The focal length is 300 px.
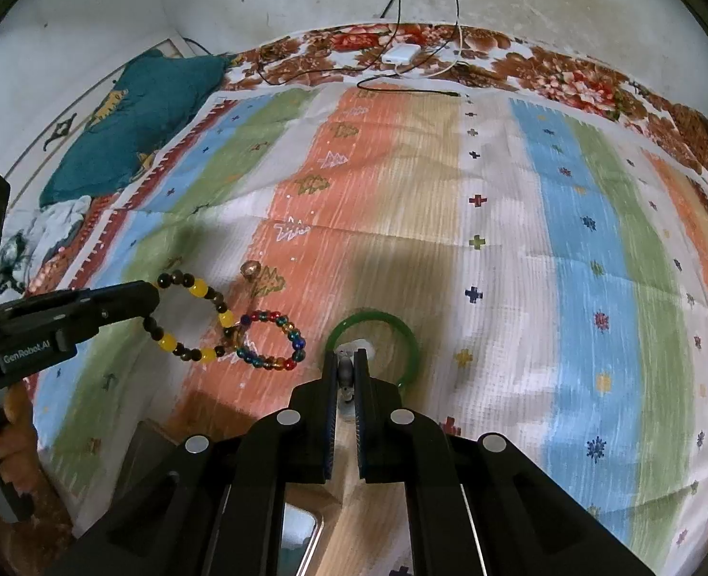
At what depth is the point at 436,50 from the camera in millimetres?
550

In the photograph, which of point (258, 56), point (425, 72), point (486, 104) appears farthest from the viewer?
point (258, 56)

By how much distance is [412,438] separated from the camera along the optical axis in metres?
0.07

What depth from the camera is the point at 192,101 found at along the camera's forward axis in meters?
0.57

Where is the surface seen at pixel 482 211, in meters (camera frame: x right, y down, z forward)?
(0.137, -0.081, 0.284)

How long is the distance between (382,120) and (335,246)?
0.26m

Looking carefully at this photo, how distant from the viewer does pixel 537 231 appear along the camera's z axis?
259 mm

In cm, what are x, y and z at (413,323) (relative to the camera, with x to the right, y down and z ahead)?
(4.8, 2.9, 23.7)

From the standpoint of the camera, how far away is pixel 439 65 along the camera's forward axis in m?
0.52

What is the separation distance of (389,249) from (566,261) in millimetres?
182

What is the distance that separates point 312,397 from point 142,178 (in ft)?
2.04

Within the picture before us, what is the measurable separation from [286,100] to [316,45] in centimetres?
35.6

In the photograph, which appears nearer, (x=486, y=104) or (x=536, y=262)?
(x=536, y=262)

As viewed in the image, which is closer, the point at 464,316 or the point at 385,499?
the point at 385,499

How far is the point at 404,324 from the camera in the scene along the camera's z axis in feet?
0.77

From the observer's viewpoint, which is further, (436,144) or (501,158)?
(436,144)

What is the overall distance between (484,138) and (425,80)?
0.799 feet

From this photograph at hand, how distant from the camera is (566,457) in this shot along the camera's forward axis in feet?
0.51

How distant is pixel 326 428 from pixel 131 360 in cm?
28.3

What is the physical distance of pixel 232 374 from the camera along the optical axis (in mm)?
229

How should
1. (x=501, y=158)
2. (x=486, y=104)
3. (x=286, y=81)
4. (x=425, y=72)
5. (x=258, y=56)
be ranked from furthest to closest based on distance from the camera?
(x=258, y=56) → (x=286, y=81) → (x=425, y=72) → (x=486, y=104) → (x=501, y=158)

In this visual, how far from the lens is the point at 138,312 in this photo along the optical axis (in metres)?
0.14

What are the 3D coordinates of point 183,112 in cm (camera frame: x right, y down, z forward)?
(-42.4, -44.2, 55.1)
